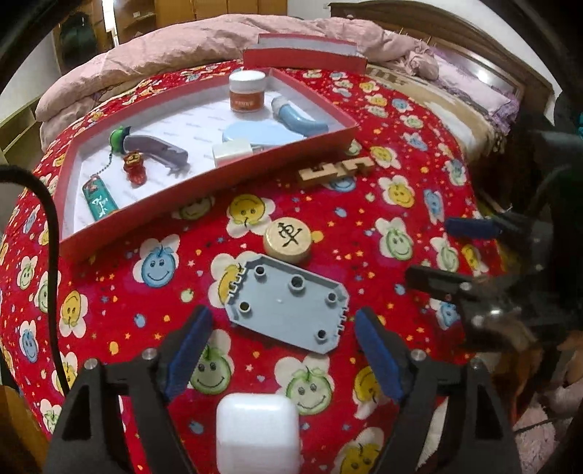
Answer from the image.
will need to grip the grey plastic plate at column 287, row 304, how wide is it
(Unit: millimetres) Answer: ~44 mm
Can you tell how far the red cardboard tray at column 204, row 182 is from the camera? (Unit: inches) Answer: ~5.5 in
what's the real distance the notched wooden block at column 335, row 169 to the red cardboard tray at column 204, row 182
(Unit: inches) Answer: ~4.1 in
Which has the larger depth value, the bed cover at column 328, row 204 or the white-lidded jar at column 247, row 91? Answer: the white-lidded jar
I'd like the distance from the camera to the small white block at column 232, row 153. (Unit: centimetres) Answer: ~14.9 cm
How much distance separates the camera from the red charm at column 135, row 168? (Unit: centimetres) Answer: ~15.8 cm
